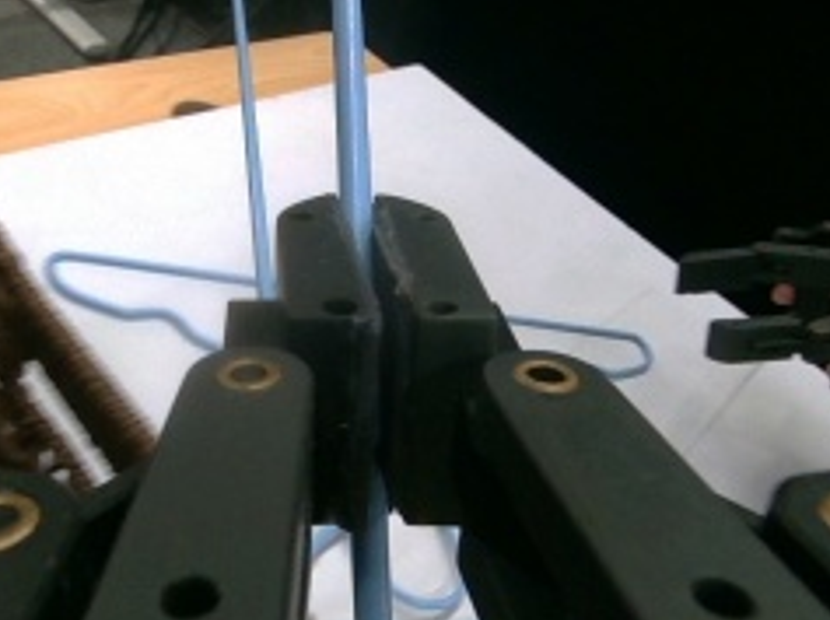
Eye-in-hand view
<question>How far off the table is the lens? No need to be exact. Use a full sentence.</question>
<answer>The camera is 30 centimeters above the table.</answer>
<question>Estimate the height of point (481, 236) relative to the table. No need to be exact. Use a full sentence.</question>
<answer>Point (481, 236) is 0 centimeters above the table.</answer>
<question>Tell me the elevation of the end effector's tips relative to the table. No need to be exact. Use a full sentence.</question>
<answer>The tool tip's height over the table is 23 centimeters.</answer>
